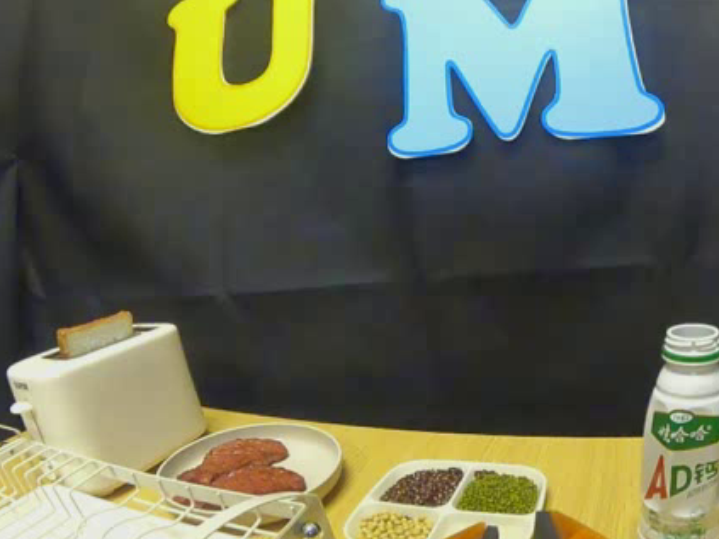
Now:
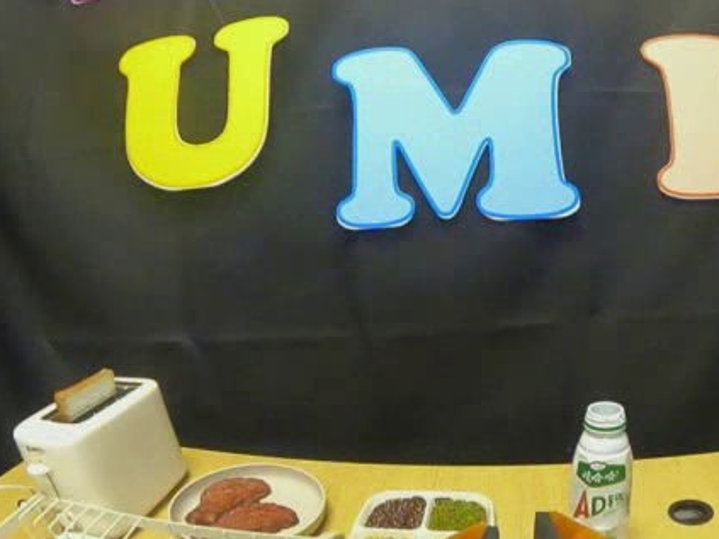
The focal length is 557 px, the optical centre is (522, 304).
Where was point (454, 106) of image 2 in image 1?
[512, 20]
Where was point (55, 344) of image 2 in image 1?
[104, 302]
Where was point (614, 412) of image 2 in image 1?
[705, 335]
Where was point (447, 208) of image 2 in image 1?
[509, 128]
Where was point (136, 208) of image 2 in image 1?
[182, 157]
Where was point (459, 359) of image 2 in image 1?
[530, 309]
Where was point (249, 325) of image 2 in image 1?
[293, 273]
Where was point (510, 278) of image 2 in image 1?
[587, 208]
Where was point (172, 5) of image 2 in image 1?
out of view
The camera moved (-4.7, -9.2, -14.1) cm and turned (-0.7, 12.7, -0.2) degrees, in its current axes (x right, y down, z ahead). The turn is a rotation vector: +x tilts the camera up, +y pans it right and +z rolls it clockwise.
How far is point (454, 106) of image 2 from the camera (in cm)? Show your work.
In image 1: (512, 20)
Lens distortion: too large to triangulate
Estimated depth ≈ 71.4 cm
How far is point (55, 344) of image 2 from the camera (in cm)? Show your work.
In image 1: (104, 302)
Lens distortion: too large to triangulate
Estimated depth ≈ 71.6 cm
